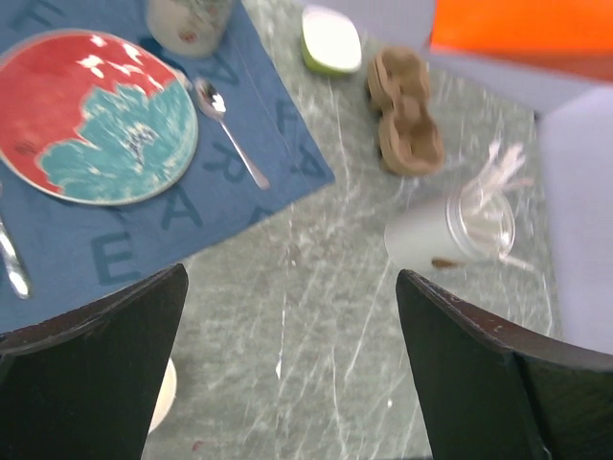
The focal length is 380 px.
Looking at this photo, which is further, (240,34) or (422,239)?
(240,34)

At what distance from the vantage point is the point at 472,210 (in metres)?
0.505

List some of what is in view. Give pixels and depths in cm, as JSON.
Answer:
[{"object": "plate", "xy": [91, 116], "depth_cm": 43.9}, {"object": "placemat", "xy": [171, 220], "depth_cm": 45.9}]

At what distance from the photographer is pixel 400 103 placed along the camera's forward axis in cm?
59.3

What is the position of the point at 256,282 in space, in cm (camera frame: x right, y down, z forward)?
(-6.4, 6.5, 49.1)

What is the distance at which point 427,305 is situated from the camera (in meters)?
0.114

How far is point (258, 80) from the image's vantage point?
0.561 metres

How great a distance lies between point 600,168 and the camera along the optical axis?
766 millimetres

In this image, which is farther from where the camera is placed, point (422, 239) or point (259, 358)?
point (422, 239)

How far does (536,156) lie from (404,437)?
0.679 metres

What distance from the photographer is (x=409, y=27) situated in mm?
678

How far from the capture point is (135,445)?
4.26 inches

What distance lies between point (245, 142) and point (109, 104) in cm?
17.4

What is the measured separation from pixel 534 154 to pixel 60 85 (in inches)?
35.59

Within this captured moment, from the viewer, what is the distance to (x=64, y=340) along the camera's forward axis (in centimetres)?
7.6

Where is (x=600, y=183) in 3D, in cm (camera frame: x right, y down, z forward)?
(60.6, -10.1, 76.2)

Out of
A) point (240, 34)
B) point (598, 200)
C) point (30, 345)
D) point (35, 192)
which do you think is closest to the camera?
point (30, 345)

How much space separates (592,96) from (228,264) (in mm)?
855
